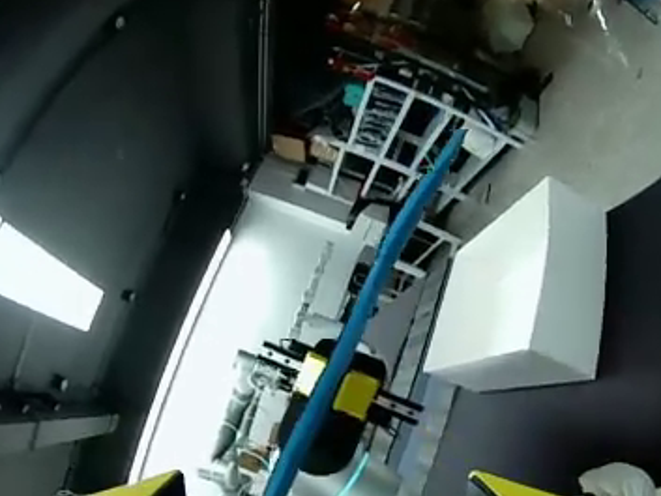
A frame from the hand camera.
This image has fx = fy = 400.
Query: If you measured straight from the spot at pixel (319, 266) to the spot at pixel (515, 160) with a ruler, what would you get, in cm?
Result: A string stretched from the spot at pixel (319, 266) to the spot at pixel (515, 160) would measure 232.4 cm.
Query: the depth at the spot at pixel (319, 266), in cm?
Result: The distance from the camera to the spot at pixel (319, 266) is 430.9 cm.
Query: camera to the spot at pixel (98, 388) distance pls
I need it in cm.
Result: From where the picture was taken, the spot at pixel (98, 388) is about 418.0 cm away.
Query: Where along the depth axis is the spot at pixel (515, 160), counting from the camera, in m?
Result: The camera sees the spot at pixel (515, 160) at a depth of 3.189 m.
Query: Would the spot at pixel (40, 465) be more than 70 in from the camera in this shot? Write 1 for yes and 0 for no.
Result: 1
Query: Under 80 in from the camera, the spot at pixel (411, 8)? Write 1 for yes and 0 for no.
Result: 0
